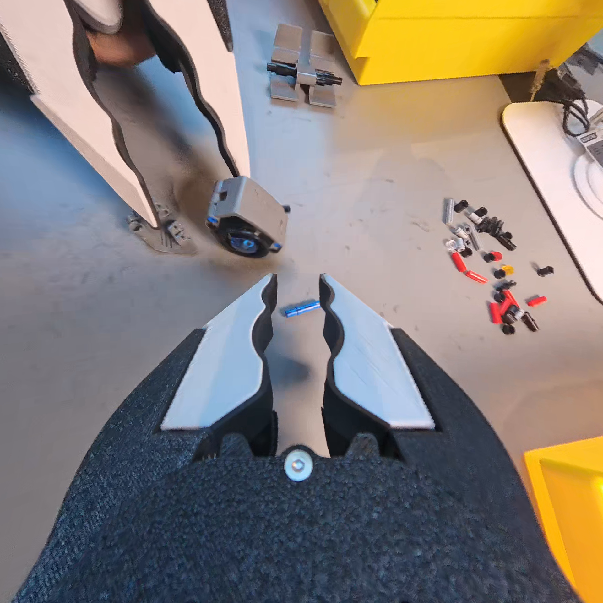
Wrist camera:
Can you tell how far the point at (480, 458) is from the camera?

5.7 centimeters

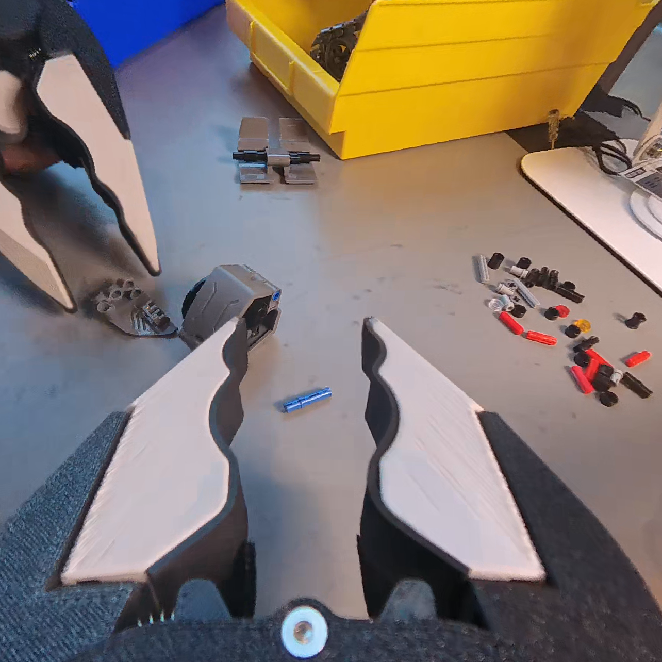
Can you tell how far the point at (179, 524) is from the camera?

6.5 centimeters

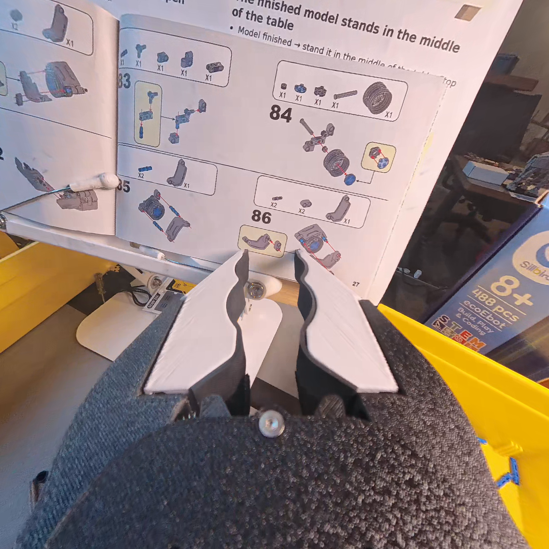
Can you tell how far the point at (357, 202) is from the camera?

13.2 centimeters

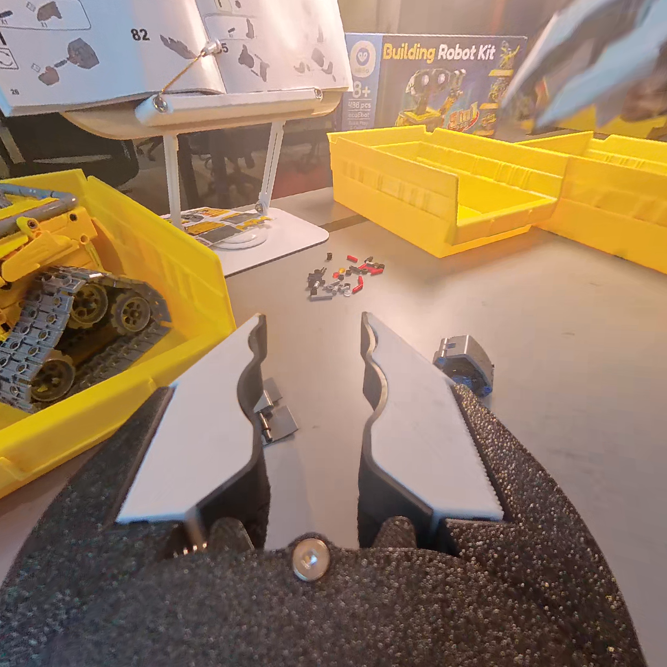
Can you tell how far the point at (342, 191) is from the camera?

58.3 centimeters

